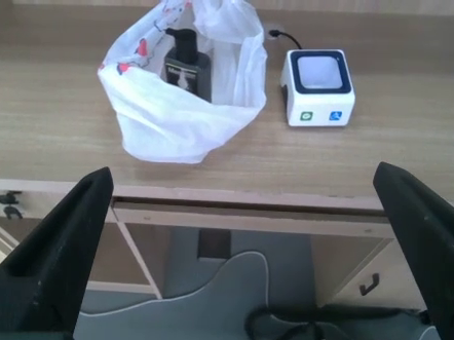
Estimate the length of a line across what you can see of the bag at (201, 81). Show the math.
Physical span: about 23.9 cm
Edges: (101, 81), (264, 81)
Span in pixels = 264 - 101 = 163 px
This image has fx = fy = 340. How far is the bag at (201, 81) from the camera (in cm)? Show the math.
Depth = focal length * physical span / span in pixels = 340 * 23.9 / 163 = 49.9 cm
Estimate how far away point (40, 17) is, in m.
0.728
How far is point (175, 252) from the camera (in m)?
1.198
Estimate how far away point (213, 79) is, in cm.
60.7
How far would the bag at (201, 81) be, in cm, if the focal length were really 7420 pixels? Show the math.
Depth = focal length * physical span / span in pixels = 7420 * 23.9 / 163 = 1088.0 cm
